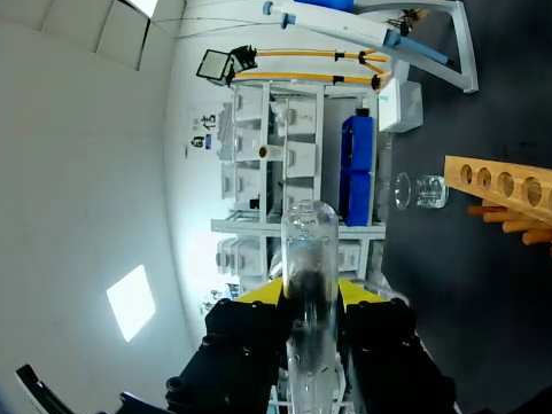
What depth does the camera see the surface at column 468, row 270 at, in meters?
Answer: Somewhere near 0.264 meters.
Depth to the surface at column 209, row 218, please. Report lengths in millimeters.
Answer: The depth is 2584 millimeters.
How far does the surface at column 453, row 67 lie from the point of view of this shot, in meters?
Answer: Roughly 0.272 meters from the viewpoint.
